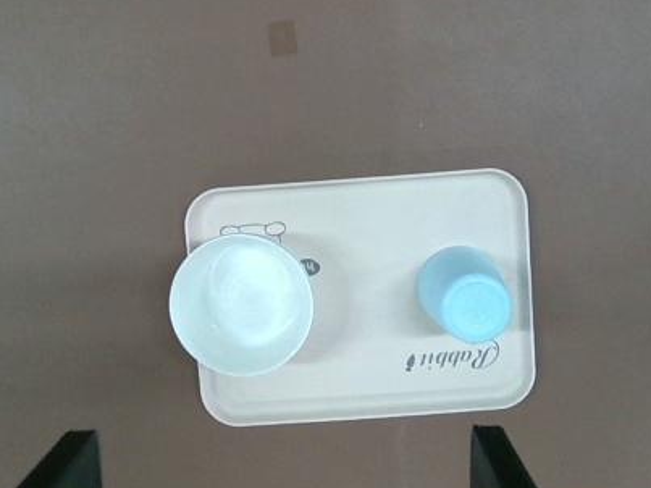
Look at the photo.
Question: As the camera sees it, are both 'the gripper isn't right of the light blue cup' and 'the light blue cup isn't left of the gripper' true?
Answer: yes

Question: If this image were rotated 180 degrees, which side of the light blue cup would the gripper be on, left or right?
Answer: right

